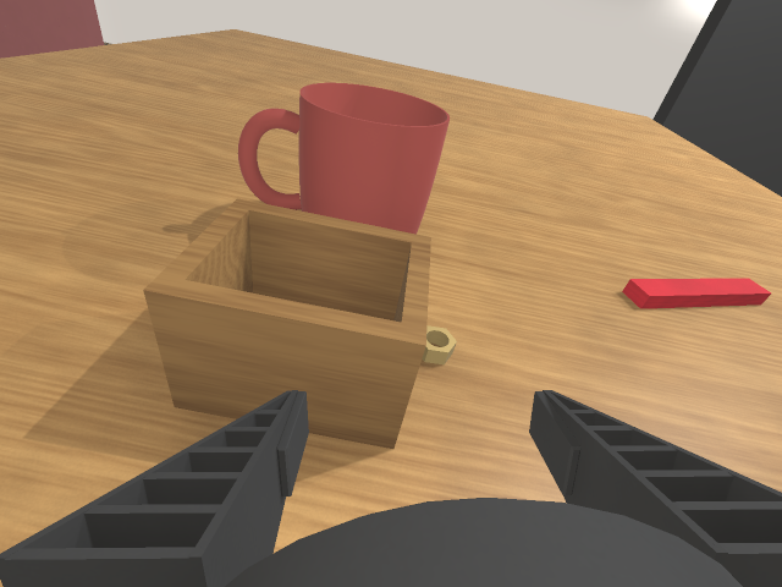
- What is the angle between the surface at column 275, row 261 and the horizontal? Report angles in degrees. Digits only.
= 90
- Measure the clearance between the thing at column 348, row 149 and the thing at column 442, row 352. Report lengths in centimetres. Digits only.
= 6.4
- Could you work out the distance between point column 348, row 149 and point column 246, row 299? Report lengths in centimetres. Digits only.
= 10.9
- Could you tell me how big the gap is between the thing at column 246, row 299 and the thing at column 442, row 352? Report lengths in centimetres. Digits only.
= 0.4
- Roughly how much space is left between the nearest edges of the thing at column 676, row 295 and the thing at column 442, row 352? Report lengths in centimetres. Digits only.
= 14.2
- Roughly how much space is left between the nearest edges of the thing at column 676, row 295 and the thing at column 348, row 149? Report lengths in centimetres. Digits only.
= 14.0
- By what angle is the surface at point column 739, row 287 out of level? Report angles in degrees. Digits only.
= 2
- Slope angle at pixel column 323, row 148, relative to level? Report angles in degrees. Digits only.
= 89
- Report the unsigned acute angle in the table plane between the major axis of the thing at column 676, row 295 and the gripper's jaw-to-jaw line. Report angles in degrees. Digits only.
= 13
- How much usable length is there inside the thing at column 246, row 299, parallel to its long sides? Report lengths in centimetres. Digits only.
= 6.6
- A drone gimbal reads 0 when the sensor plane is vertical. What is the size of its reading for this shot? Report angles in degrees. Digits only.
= 37
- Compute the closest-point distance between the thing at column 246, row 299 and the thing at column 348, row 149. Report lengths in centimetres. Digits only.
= 4.8
